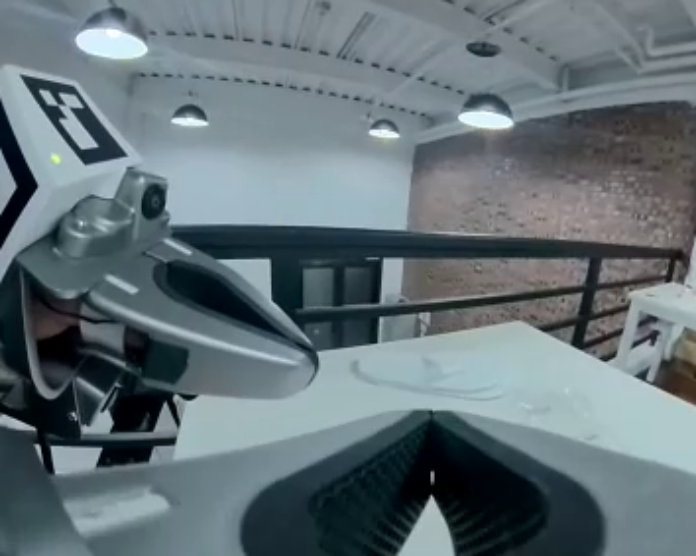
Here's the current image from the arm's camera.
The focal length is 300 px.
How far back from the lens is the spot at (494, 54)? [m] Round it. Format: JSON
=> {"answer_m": 1.86}
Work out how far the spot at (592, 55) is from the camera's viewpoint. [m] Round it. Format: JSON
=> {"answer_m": 1.99}
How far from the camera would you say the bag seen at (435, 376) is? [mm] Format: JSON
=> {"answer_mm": 525}
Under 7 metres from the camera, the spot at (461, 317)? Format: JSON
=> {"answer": true}
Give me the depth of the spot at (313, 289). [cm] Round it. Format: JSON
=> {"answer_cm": 646}
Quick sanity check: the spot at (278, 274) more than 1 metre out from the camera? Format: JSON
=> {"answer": false}
